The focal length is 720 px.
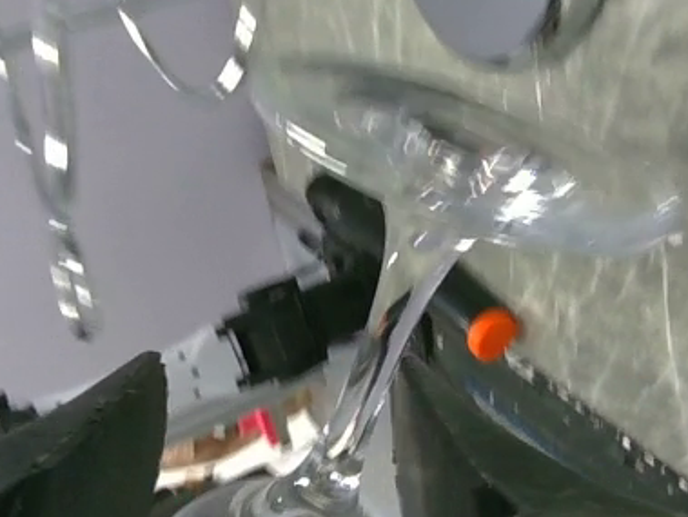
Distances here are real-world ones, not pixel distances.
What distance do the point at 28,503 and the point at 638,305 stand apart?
33.0 cm

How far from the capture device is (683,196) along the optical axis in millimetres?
301

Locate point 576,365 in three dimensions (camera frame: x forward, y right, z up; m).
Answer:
(0.419, 0.134, -0.062)

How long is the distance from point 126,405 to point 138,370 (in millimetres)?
18

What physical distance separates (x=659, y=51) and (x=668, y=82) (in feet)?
0.041

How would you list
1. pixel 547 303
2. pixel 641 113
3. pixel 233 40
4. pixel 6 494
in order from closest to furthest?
1. pixel 6 494
2. pixel 641 113
3. pixel 547 303
4. pixel 233 40

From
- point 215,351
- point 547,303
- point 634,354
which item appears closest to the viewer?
point 634,354

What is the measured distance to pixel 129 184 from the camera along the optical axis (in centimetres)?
83.6

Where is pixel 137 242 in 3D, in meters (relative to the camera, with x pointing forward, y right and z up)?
(0.865, -0.255, 0.020)

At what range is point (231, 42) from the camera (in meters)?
0.824

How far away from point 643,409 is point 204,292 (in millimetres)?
649

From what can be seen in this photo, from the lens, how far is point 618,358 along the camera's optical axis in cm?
38.2

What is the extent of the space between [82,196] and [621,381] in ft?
2.102

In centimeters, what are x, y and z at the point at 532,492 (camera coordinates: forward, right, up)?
(7.5, 2.0, -2.5)

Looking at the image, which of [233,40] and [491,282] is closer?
[491,282]

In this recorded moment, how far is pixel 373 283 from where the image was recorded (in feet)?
2.144

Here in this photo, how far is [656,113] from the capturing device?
29.8 cm

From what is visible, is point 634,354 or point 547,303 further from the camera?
point 547,303

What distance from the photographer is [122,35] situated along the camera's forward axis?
773mm

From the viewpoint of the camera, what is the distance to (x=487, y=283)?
48.2cm

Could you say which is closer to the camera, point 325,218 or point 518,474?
point 518,474

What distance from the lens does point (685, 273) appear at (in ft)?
1.035

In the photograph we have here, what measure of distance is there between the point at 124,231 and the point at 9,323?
17.5 cm
